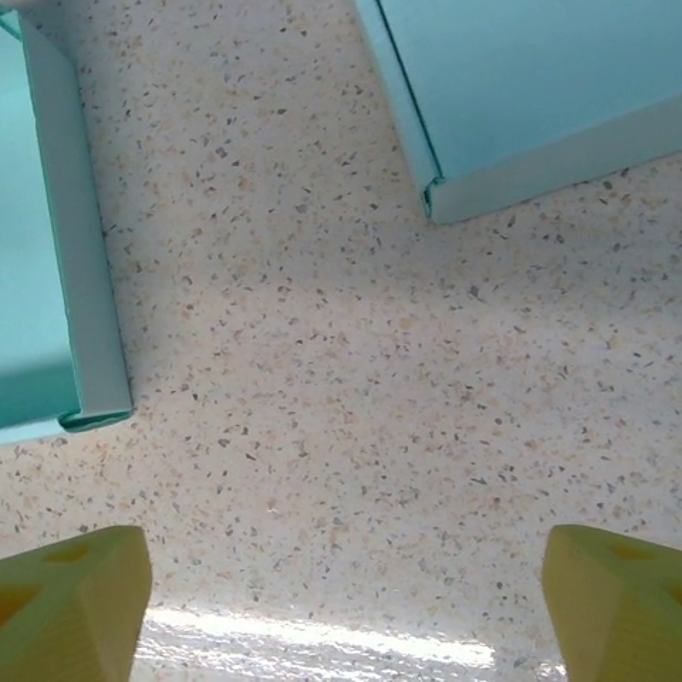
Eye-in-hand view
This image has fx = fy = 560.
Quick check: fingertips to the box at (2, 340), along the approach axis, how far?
About 14.1 centimeters.
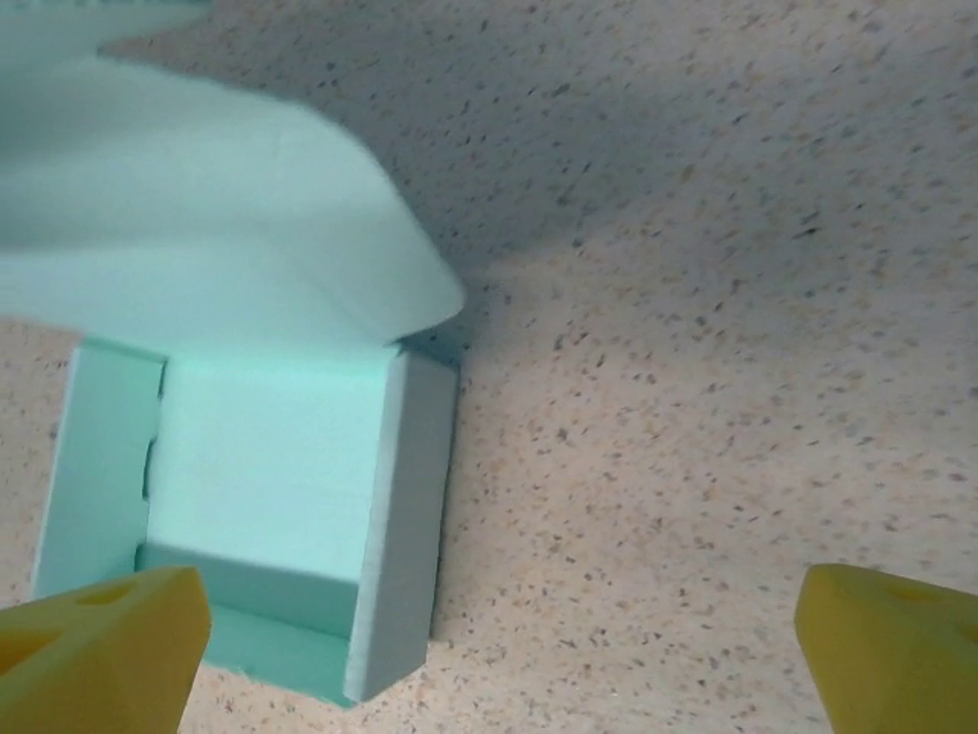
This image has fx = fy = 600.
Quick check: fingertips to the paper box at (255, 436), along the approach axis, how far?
About 14.1 centimeters.
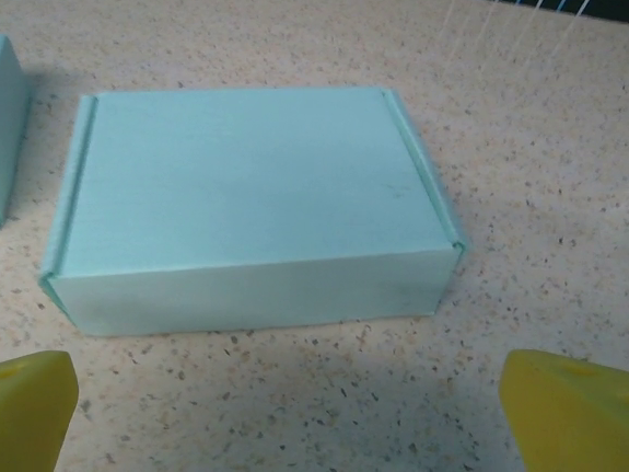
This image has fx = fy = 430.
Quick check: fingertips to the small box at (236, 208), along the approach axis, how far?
About 7.9 centimeters.
